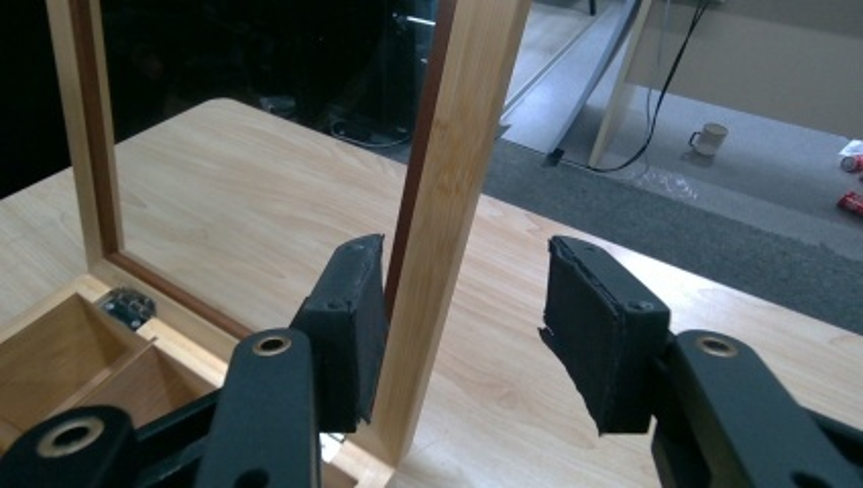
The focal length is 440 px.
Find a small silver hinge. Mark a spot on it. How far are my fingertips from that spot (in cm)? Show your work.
Where the fingertips would meet: at (465, 269), depth ≈ 11.2 cm
Small silver hinge: at (125, 303), depth ≈ 25.7 cm
Ahead = object depth - fingertip depth = 25.7 - 11.2 = 14.5 cm
Right of the fingertips ≈ -18.7 cm
Down from the fingertips ≈ 2.9 cm
Total distance = √(ahead² + right² + down²) = √(14.5² + (-18.7)² + 2.9²) = 23.8 cm
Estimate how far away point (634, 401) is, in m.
0.075
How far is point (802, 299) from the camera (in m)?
1.220
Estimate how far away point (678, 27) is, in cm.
121.8
